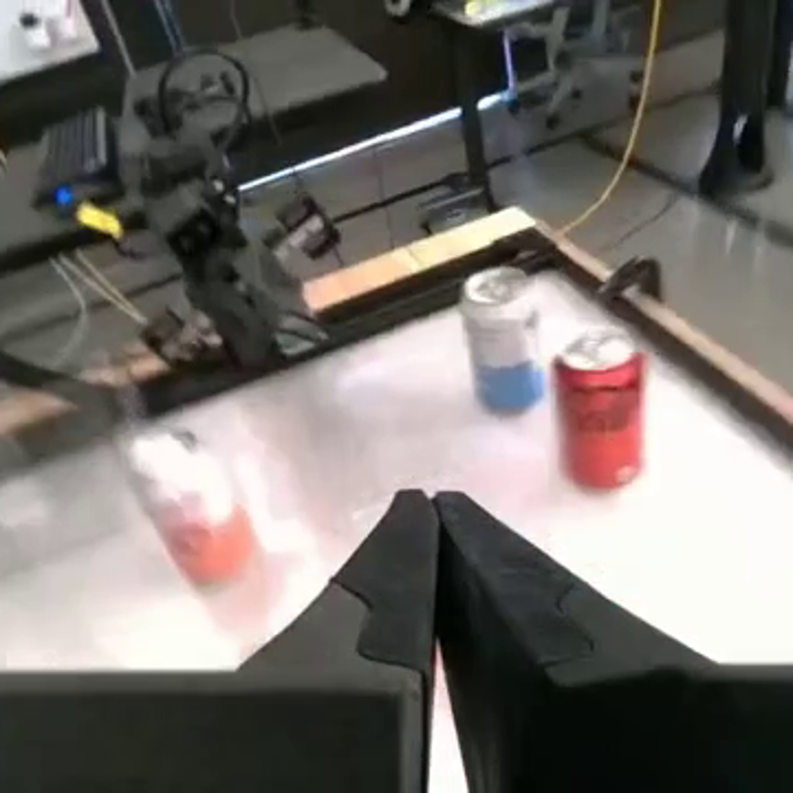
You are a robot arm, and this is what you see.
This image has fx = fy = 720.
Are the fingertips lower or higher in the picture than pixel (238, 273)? Lower.
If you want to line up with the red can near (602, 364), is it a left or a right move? Right.
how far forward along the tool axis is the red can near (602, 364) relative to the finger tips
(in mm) 382 millimeters.
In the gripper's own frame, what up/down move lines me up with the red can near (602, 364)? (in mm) Down: 97 millimeters.
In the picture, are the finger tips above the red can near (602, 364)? No.
